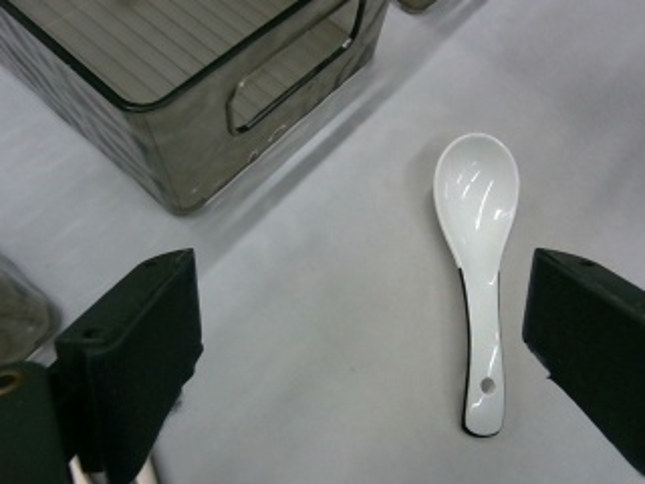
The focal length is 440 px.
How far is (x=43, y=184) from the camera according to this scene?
20.0 cm

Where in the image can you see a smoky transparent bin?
(194, 109)

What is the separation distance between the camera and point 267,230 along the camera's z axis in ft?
0.666

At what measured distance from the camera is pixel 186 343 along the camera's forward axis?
0.298 feet

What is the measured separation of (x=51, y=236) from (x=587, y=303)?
0.201m

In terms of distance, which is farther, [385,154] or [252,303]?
[385,154]

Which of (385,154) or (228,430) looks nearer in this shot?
(228,430)

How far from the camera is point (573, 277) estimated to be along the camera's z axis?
84mm

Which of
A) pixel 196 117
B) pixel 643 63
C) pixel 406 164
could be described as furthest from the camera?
pixel 643 63

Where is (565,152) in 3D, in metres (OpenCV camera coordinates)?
(0.135, -0.050, 0.241)

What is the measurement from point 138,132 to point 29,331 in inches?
3.32

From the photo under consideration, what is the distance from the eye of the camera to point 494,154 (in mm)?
208

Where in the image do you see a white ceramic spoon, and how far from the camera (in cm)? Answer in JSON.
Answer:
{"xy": [478, 265], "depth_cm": 19.5}

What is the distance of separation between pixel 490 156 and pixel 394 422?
12.9 cm

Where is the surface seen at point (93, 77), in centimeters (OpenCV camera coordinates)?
(-7.0, -5.1, 13.5)

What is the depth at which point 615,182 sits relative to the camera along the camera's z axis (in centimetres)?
23.6

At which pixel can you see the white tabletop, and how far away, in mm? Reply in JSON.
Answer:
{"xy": [325, 331], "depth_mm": 188}

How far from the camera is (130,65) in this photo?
0.753 feet

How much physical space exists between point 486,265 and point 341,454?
10.2 cm

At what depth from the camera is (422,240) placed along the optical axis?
0.688 ft
